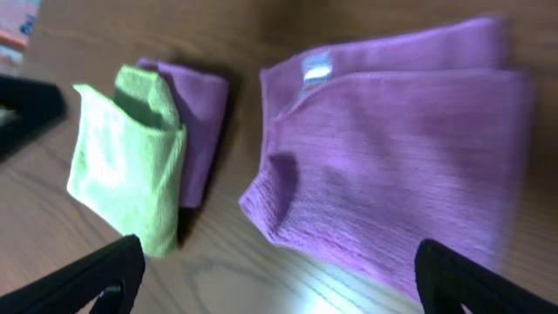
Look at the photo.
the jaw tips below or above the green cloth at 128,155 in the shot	below
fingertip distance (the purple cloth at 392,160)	5 in
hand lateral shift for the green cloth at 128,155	5 in to the left
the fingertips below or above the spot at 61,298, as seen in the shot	above
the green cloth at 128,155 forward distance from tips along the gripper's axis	6 in
